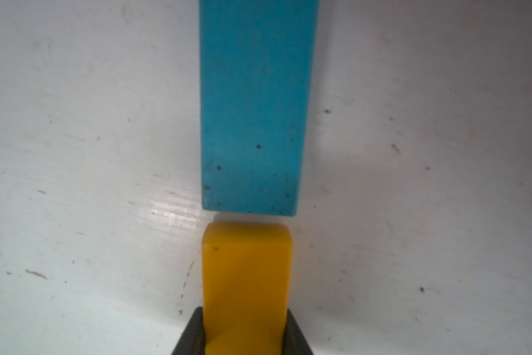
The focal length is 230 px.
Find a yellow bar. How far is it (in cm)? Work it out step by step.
Pixel: (247, 251)
Edge pixels: (203, 308), (286, 308)
Size in the image = 286 - 203 = 83 px
True size ≈ 2.8 cm
Depth = focal length * true size / size in the image = 230 * 2.8 / 83 = 7.8 cm
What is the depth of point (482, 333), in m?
0.089
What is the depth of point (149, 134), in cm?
7.7
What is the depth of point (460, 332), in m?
0.090
